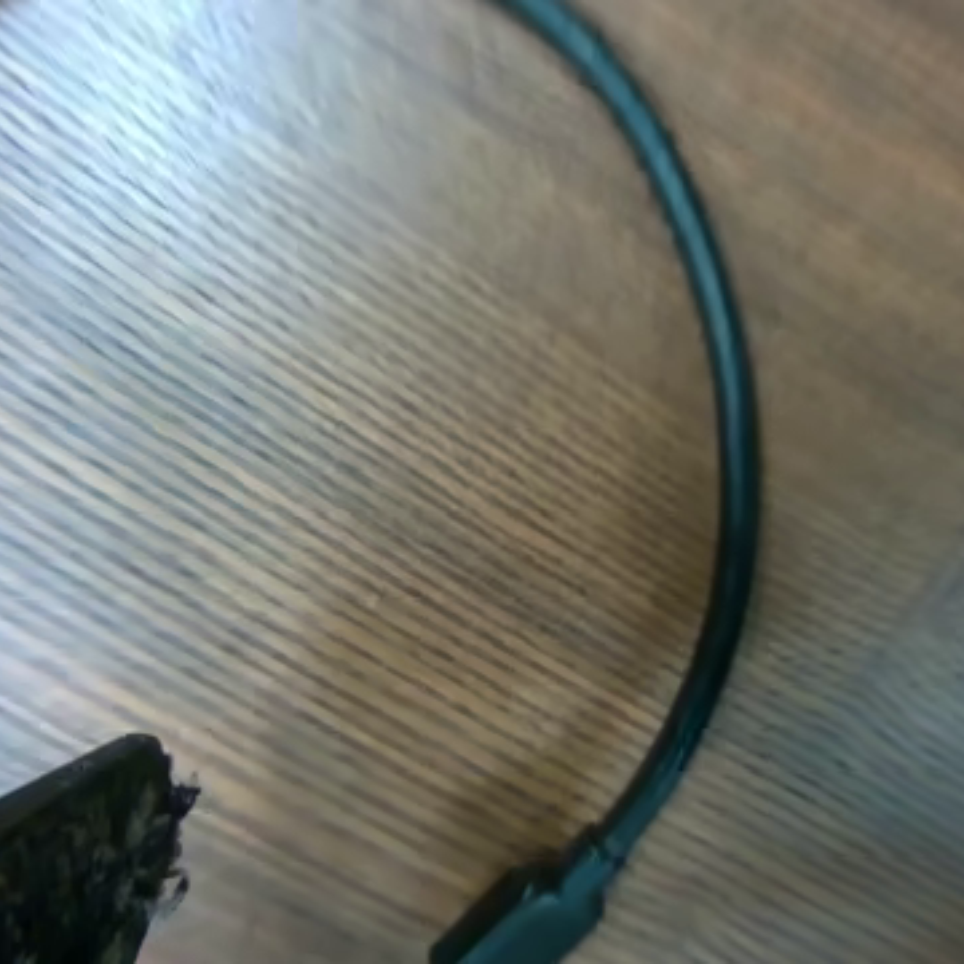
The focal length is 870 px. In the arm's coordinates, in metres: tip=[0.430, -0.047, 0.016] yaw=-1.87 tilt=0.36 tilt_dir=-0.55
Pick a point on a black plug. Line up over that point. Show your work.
Black plug: at (534, 914)
Going straight down, the gripper lands at: (574, 703)
Gap right in the image: about -0.005 m
Gap up in the image: about -0.030 m
Image right, in the arm's axes = (cos(yaw), sin(yaw)) = (cos(-1.87), sin(-1.87)) = (-0.295, -0.956)
Image up, in the arm's axes = (-sin(yaw), cos(yaw)) = (0.956, -0.295)
Move = gap right * image right + gap up * image up = -0.005 * (-0.295, -0.956) + (-0.030) * (0.956, -0.295) = (-0.027, 0.014) m
Goal = tip + move = (0.430, -0.047) + (-0.027, 0.014) = (0.403, -0.033) m
Length of the move = sqrt((-0.027)^2 + 0.014^2) = 0.030 m
Lined up to begin with (within 0.02 m)? 0.030 >= 0.02, so no
